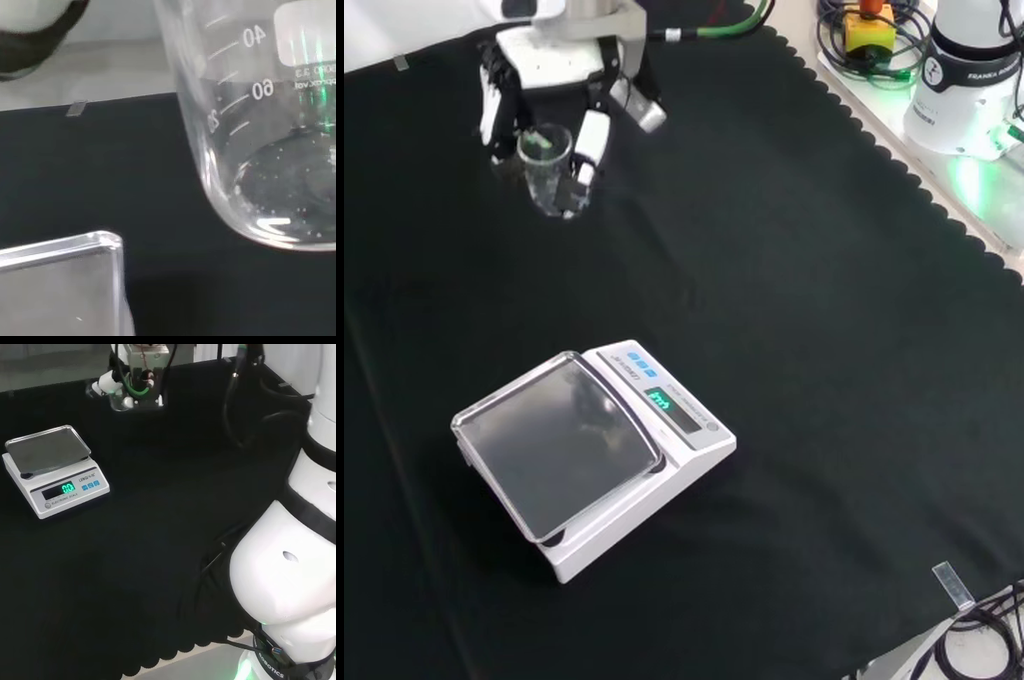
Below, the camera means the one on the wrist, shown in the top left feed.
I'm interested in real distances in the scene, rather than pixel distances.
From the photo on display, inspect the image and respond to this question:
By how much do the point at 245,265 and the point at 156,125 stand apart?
0.266 metres

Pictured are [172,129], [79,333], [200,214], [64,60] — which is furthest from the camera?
[64,60]

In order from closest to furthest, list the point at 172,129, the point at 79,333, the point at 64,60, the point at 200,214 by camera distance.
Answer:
1. the point at 79,333
2. the point at 200,214
3. the point at 172,129
4. the point at 64,60

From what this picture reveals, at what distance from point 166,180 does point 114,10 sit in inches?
14.43

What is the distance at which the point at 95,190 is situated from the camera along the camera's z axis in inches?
22.16

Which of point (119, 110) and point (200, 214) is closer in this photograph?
point (200, 214)

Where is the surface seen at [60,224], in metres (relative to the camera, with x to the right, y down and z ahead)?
(-0.094, 0.049, 0.525)

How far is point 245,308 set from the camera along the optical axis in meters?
0.397

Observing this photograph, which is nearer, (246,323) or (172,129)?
(246,323)

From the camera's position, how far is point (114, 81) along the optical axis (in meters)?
0.864

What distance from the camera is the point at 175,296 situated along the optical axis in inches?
16.50

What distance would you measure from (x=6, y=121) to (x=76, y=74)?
0.167 meters

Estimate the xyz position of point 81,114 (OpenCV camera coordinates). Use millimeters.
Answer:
(-104, -64, 719)

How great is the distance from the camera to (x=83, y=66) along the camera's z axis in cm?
86.8

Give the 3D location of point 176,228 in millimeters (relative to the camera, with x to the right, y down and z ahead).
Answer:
(7, 51, 489)

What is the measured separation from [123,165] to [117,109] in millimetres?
141

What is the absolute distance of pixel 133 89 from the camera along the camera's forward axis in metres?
0.859

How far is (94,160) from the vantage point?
616mm

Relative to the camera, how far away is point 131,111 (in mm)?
705

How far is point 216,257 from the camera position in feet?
1.472

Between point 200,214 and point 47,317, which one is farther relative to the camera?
point 200,214

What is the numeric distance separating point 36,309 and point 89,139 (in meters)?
0.316

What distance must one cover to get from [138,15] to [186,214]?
1.372 feet
